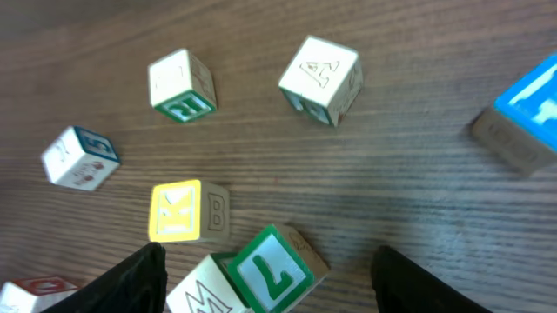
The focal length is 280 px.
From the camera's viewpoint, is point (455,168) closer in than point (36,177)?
Yes.
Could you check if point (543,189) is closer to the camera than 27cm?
Yes.
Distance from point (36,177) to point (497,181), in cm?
Around 32.3cm.
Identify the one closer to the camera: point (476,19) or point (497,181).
Point (497,181).
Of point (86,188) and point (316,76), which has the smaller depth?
Point (316,76).
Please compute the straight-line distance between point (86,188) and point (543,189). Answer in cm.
Around 26.1cm.
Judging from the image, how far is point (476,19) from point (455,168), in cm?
Around 8.1cm.
